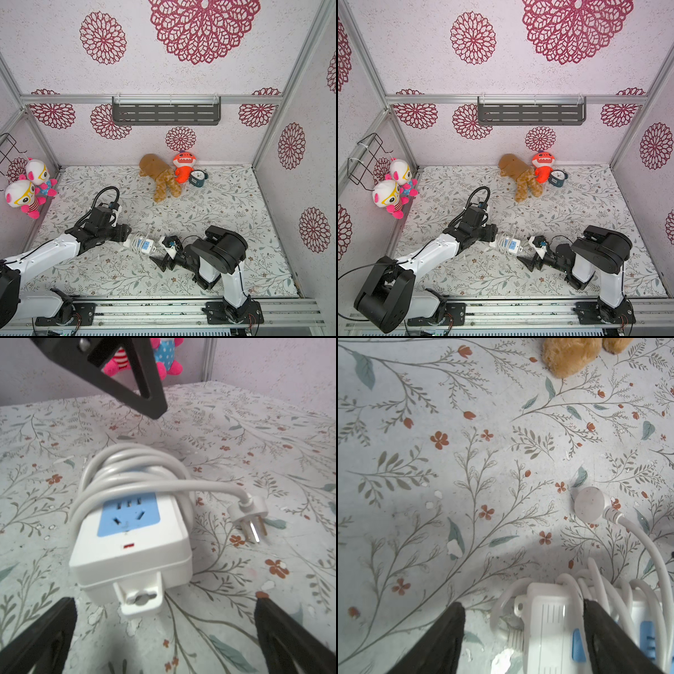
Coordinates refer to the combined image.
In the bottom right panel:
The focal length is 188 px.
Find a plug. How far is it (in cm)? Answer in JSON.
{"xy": [589, 506], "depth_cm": 19.0}
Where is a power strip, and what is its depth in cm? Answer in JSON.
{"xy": [552, 629], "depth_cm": 12.8}
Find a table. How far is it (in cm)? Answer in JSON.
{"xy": [389, 425], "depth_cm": 16.8}
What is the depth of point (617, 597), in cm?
12.8
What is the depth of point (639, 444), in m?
0.240
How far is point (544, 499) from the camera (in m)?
0.191
